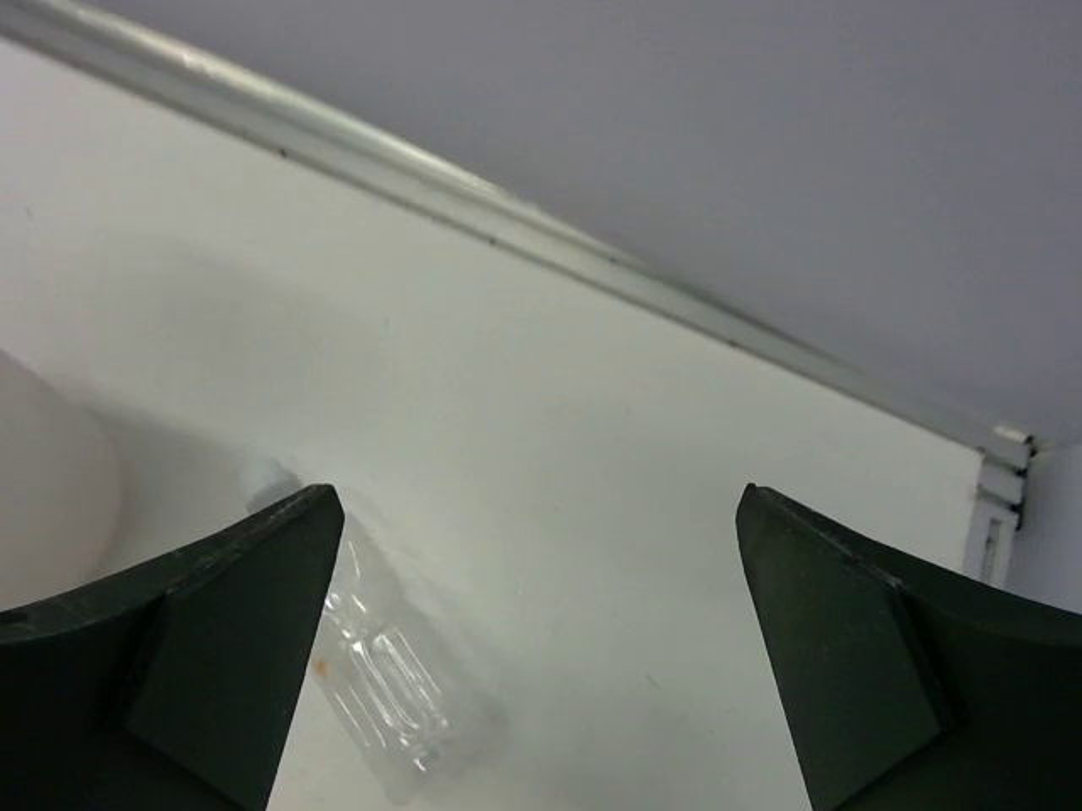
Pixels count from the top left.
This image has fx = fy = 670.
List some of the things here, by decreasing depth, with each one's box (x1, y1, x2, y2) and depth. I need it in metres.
1. white cylindrical object: [0, 351, 122, 610], 0.410 m
2. clear plastic bottle: [249, 463, 490, 804], 0.388 m

